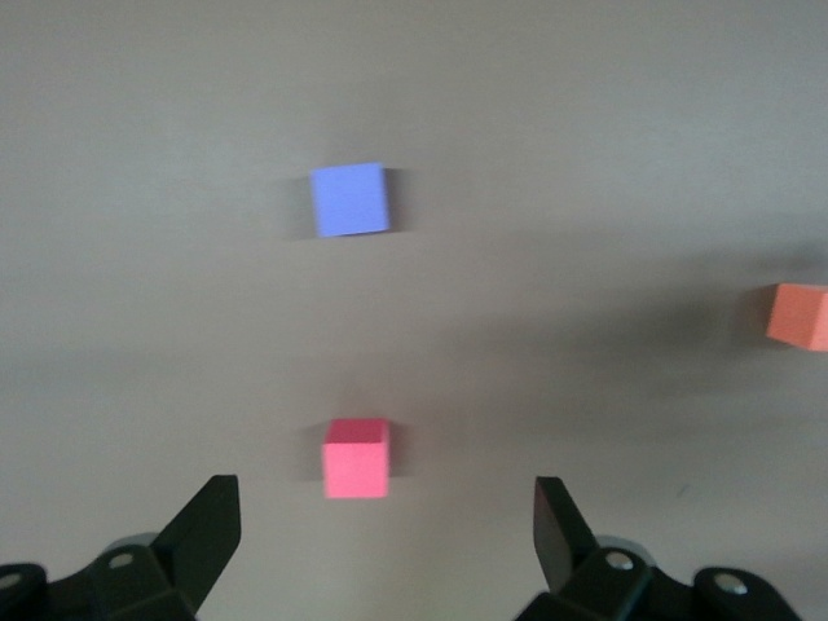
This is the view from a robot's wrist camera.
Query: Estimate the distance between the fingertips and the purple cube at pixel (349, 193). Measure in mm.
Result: 338 mm
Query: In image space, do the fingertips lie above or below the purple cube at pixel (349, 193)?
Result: below
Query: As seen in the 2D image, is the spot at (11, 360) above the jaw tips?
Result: yes
